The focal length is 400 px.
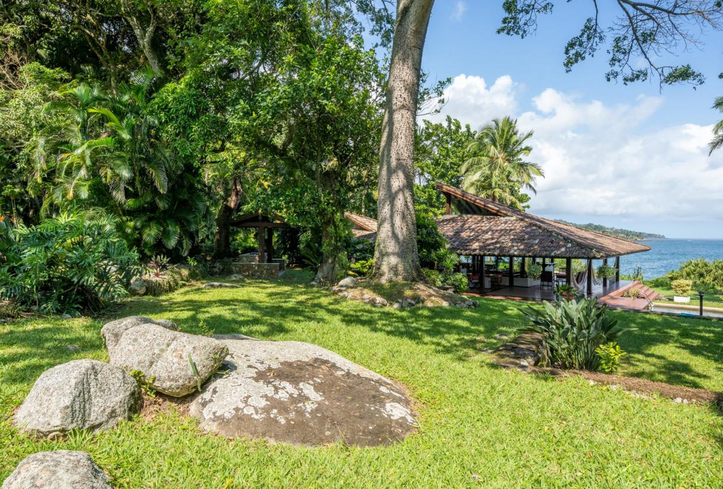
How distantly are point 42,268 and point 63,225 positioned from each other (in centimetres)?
88

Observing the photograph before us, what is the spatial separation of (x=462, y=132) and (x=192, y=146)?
28.1 m

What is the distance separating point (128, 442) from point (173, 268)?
1181cm

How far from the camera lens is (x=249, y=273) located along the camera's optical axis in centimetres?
1955

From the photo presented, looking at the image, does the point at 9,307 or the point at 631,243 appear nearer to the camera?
the point at 9,307

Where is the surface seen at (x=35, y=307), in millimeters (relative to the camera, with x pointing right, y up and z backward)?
(-6104, -1183, -7465)

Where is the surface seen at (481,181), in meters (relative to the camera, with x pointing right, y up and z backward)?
(10.35, 5.47, -34.50)

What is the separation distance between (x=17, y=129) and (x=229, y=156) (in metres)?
7.75

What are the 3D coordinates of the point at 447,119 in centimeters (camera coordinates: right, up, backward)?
(737, 1069, -3412)

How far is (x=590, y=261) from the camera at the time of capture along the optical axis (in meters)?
17.2

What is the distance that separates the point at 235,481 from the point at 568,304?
5.56 meters

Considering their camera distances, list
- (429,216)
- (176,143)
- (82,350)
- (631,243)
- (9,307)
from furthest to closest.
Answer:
(631,243)
(429,216)
(176,143)
(9,307)
(82,350)

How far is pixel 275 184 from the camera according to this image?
15.1 meters

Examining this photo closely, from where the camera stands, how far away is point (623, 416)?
4043mm

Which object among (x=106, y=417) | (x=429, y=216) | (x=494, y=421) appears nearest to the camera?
(x=106, y=417)

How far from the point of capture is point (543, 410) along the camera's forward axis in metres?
4.18

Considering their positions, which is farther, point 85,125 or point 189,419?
point 85,125

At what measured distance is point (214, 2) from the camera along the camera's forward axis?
1254cm

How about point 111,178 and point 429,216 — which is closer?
point 111,178

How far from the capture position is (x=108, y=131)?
13984 millimetres

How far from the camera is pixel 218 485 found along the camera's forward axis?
278 centimetres

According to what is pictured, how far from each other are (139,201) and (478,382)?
1276 centimetres

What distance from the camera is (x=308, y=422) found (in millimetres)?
3576
